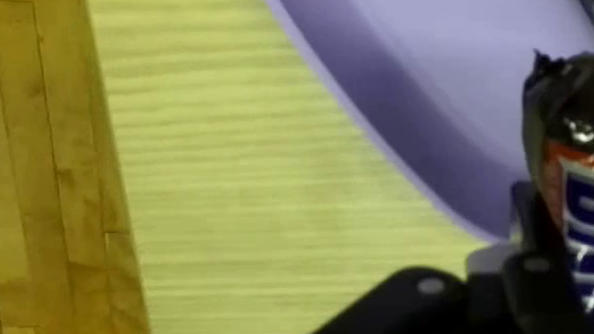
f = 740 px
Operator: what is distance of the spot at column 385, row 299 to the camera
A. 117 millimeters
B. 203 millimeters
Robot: A.
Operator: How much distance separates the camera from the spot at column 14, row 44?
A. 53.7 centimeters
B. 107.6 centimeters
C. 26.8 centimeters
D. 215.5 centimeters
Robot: B.
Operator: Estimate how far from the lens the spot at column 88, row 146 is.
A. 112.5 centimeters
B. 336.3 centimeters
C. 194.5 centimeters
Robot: A.
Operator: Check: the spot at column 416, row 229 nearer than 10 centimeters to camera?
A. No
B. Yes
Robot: A.
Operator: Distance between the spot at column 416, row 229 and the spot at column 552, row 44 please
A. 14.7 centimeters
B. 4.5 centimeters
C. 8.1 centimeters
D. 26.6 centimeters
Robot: C.
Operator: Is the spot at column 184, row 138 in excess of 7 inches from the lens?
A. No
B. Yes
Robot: B.
